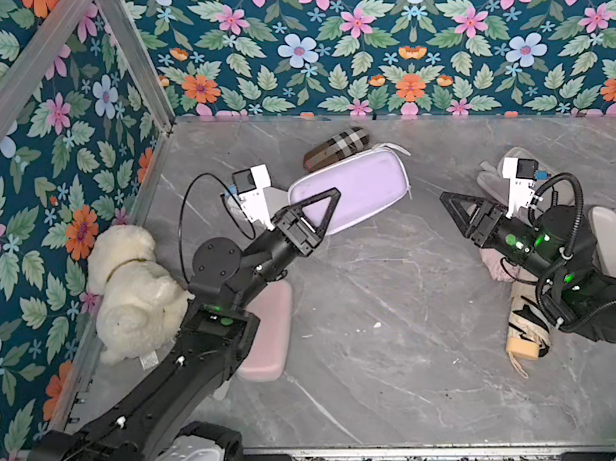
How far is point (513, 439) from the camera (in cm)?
79.9
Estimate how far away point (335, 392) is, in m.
0.842
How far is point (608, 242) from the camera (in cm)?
100.5
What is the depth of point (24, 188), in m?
0.801
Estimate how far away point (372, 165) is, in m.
0.748
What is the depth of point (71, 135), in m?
0.922
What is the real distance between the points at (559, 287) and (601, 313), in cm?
6.9
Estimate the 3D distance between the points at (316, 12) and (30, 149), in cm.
56.7
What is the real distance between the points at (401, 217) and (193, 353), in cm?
55.6
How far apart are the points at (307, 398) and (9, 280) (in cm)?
49.6
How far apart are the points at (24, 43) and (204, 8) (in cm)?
33.4
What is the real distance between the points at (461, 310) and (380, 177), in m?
0.341
